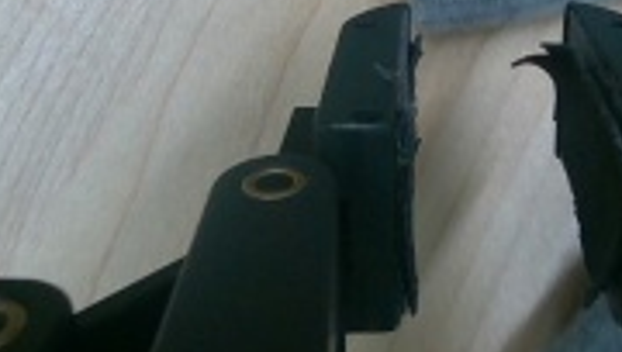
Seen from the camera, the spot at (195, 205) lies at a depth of 13 cm.
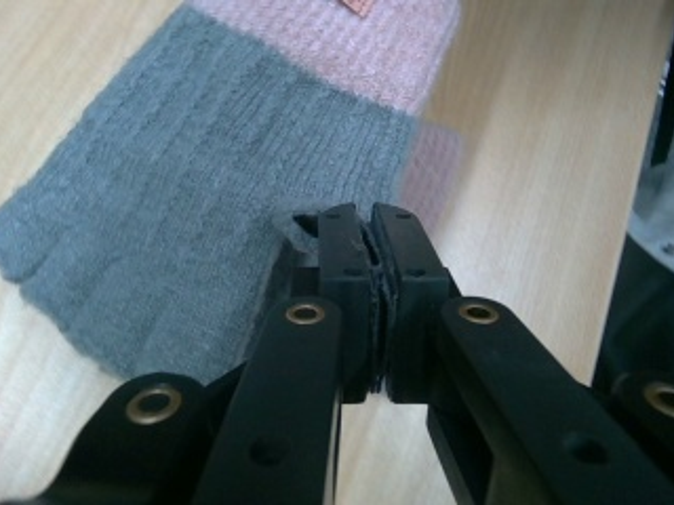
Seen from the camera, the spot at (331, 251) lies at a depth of 10 cm.
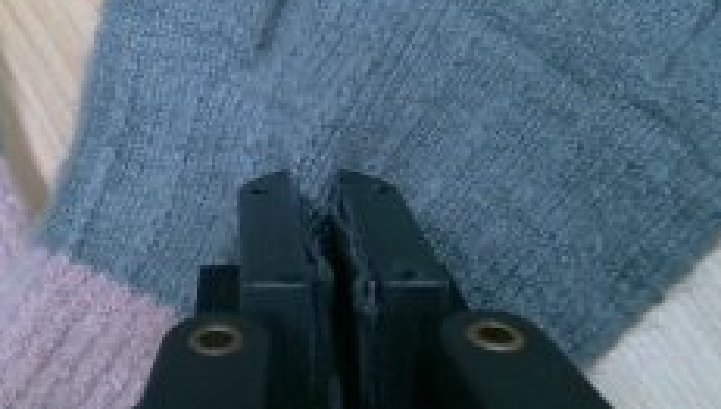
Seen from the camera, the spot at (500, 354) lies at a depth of 7 cm.
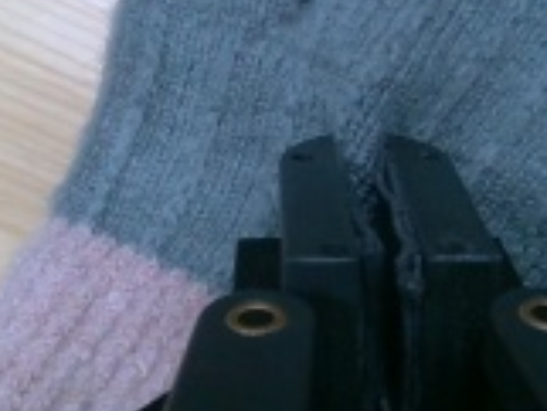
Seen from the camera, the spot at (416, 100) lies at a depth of 10 cm.
